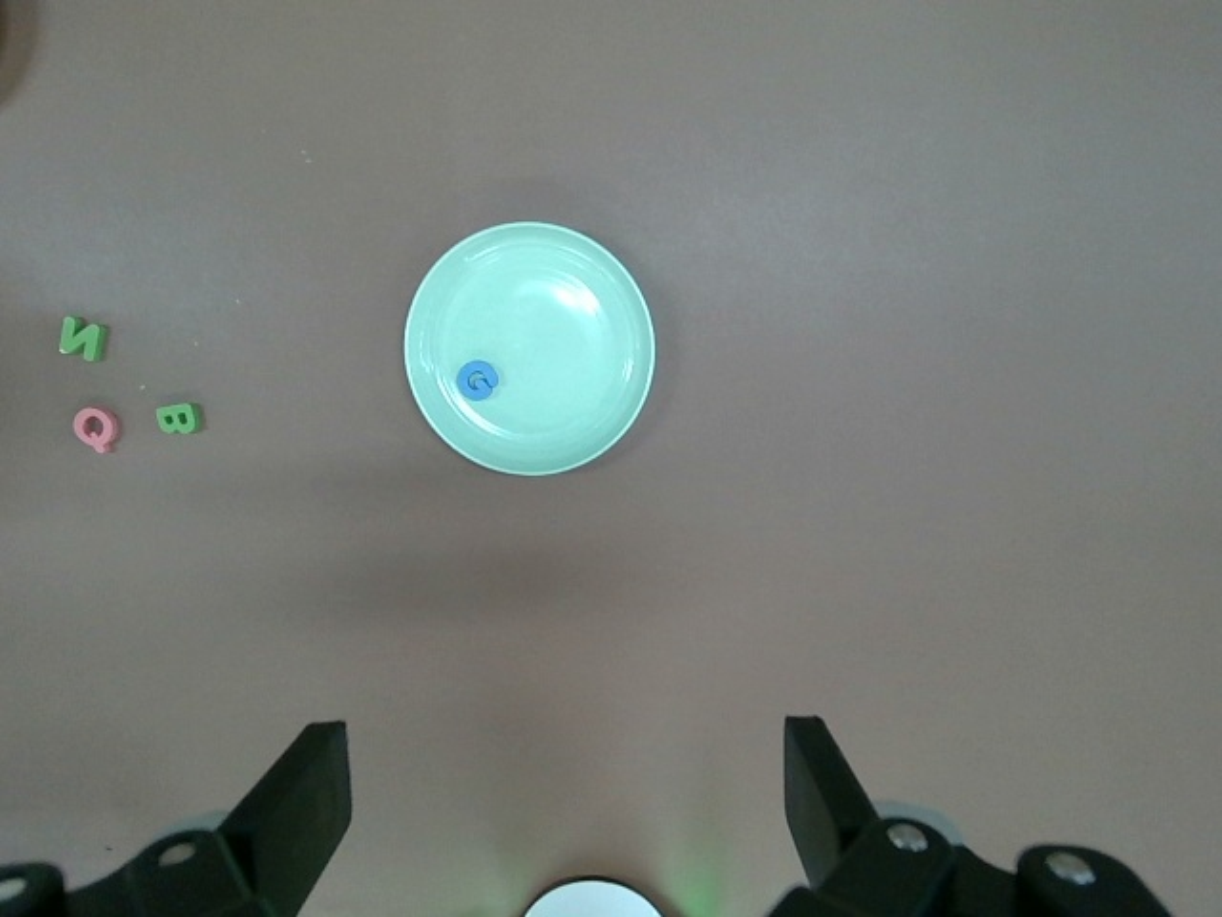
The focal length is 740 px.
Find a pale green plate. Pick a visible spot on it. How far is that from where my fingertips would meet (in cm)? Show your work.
Where the fingertips would meet: at (566, 730), depth ≈ 16.4 cm
Pale green plate: at (562, 325), depth ≈ 59.9 cm
Ahead = object depth − fingertip depth = 59.9 − 16.4 = 43.5 cm
Right of the fingertips ≈ -3.2 cm
Down from the fingertips ≈ -17.0 cm
Distance = √(ahead² + right² + down²) = √(43.5² + (-3.2)² + (-17.0)²) = 46.8 cm
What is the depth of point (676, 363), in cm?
60.7
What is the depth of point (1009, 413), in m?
0.61
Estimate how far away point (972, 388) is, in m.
0.60
